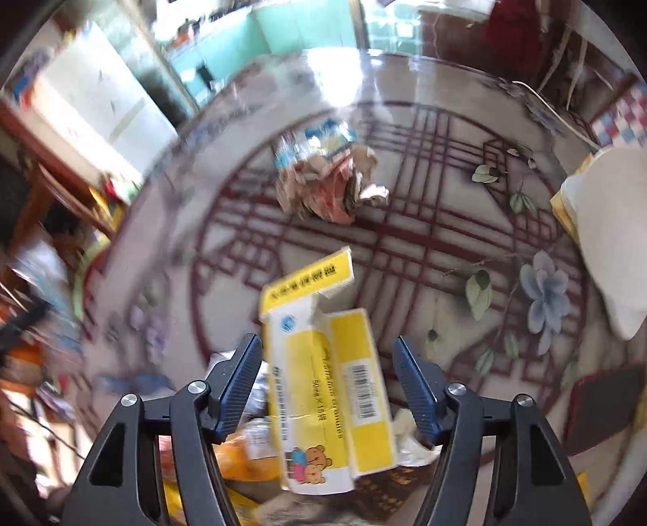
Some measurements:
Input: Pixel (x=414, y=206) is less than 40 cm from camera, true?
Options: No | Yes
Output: Yes
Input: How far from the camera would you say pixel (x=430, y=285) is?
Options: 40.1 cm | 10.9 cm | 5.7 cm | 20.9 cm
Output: 20.9 cm
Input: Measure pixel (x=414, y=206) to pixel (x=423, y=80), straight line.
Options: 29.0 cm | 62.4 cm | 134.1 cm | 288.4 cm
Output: 29.0 cm
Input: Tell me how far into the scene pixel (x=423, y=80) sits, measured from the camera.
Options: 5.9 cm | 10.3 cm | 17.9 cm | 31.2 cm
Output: 31.2 cm
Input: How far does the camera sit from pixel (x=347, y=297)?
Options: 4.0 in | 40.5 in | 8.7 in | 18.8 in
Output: 8.7 in
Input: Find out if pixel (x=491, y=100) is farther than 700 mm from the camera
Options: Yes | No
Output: No
